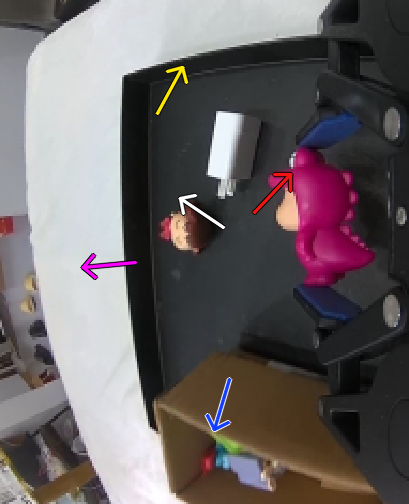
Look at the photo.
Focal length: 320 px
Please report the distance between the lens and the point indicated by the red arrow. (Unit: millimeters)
around 129 mm
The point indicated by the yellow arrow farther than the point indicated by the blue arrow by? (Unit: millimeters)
around 48 mm
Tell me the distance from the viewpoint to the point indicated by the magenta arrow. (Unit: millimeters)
around 458 mm
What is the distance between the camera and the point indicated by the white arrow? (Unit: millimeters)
around 295 mm
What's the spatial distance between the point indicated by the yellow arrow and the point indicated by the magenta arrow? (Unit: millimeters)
around 329 mm
